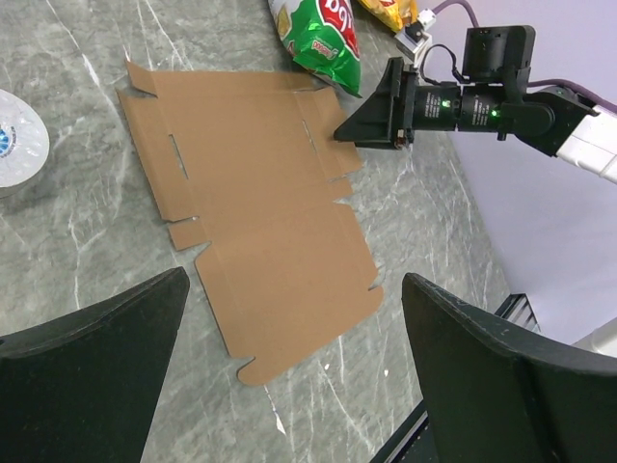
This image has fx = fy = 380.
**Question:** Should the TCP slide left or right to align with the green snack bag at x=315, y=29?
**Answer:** right

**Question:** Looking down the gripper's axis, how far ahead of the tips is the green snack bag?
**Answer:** 0.38 m

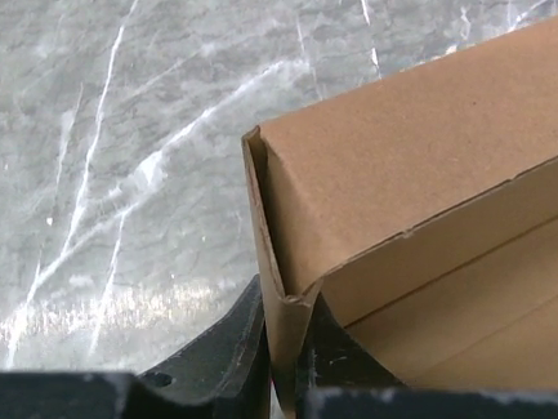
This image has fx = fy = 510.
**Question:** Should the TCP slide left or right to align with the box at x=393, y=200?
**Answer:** right

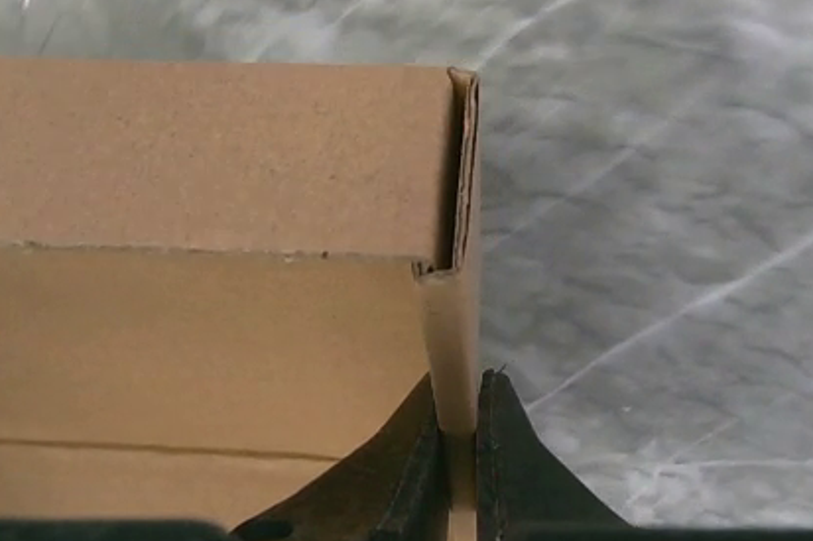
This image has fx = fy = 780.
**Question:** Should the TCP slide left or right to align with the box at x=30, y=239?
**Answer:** left

